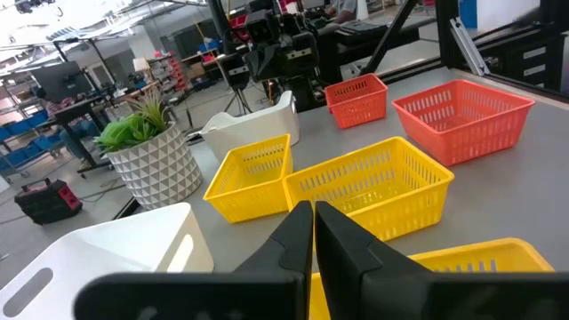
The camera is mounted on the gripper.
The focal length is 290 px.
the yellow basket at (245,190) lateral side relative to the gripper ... Left.
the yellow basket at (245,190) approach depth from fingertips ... 272 mm.
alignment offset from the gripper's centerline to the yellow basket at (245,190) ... Left by 69 mm; down by 120 mm.
